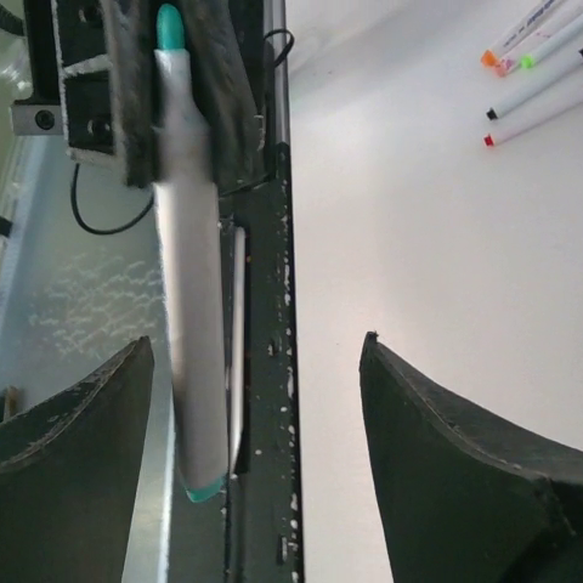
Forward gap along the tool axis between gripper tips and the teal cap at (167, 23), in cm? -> About 2.2cm.
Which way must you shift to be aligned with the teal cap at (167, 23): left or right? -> Left.
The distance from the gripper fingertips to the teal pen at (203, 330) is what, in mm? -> About 32mm.
